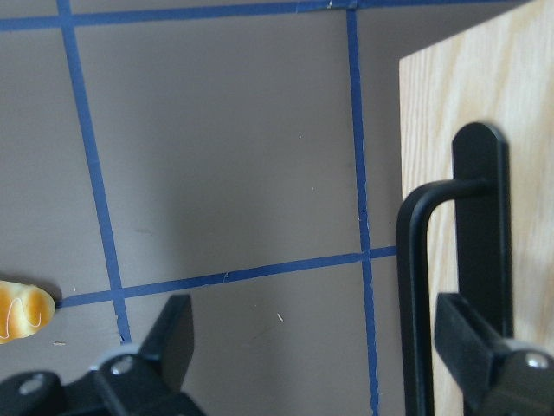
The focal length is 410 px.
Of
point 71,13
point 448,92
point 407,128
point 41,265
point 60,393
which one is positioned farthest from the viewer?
point 41,265

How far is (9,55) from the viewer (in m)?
0.326

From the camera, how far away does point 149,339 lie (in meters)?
0.113

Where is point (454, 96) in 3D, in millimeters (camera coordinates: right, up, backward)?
(83, 53, -196)

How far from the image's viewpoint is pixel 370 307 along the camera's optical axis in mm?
416

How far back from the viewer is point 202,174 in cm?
36.7

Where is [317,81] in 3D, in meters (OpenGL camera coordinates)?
(0.030, 0.114, -0.370)

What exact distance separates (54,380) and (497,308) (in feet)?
0.530

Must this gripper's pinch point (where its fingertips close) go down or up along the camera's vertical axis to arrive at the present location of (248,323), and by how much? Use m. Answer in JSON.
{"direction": "down", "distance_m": 0.076}

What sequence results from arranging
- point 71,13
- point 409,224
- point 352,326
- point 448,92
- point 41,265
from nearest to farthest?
point 409,224 → point 448,92 → point 71,13 → point 41,265 → point 352,326

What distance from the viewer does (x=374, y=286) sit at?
0.413m

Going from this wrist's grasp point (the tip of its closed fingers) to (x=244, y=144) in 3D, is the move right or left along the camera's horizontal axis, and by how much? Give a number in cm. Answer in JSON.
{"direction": "left", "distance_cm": 4.7}

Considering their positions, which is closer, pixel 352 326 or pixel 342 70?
pixel 342 70

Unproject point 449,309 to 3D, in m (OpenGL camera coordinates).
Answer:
(0.054, -0.034, -0.133)

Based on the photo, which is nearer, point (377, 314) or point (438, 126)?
point (438, 126)

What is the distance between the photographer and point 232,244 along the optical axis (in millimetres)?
382

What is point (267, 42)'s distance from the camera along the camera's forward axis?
0.357m

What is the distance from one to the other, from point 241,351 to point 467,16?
388 millimetres

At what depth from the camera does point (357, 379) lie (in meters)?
0.428

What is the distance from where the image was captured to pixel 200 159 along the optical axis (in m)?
0.365

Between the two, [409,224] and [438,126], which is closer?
[409,224]

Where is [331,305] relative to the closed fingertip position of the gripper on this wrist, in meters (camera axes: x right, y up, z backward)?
(0.037, -0.061, -0.250)

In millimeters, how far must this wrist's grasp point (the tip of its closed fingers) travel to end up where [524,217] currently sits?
90

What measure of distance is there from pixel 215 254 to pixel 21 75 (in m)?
0.220

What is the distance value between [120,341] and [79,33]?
0.274m

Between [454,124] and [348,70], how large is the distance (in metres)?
0.196

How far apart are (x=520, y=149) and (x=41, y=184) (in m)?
0.355
